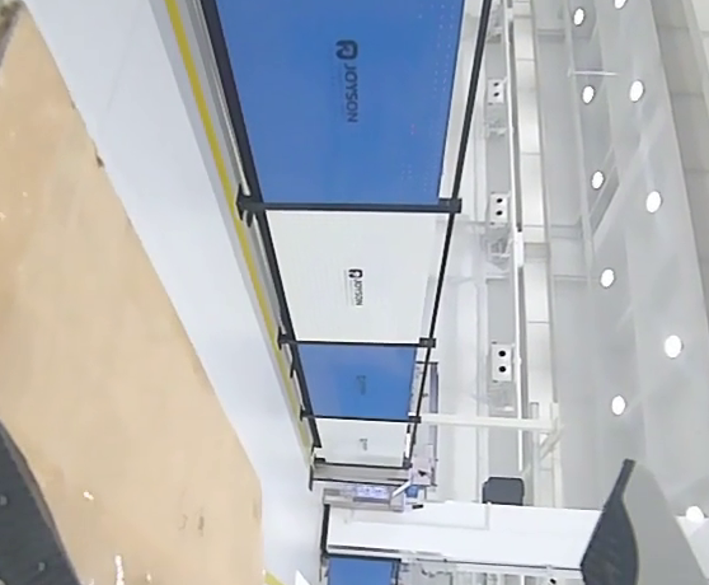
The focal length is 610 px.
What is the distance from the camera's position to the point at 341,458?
19.368 ft

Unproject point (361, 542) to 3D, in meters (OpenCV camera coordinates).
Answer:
(0.099, 2.677, 6.227)

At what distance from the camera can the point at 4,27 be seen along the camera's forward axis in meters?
0.136

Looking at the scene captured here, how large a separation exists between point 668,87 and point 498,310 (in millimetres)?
2663

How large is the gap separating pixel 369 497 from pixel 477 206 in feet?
11.526

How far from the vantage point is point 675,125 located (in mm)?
6399

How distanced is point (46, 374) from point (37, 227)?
1.30 inches

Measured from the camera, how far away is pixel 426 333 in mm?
4172

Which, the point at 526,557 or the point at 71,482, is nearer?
the point at 71,482

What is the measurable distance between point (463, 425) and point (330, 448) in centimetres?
172.0

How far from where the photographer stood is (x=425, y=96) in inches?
108.71

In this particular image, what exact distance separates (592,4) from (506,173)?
2.257 meters

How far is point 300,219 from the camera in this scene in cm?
336.7

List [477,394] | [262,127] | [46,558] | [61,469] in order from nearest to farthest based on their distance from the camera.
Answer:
[46,558]
[61,469]
[262,127]
[477,394]

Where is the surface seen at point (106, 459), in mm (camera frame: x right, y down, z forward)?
(-70, 46, 162)

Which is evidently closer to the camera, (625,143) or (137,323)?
(137,323)

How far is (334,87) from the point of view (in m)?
2.741

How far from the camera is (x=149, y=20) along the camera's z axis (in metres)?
2.196

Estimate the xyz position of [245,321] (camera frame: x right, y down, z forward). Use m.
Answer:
(-0.626, 0.163, 3.559)

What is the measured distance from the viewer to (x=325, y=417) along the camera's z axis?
5.211 metres

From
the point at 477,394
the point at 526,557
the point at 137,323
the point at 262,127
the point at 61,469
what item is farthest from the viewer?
the point at 477,394

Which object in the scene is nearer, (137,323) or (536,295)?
(137,323)

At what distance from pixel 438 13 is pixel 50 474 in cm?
259.4
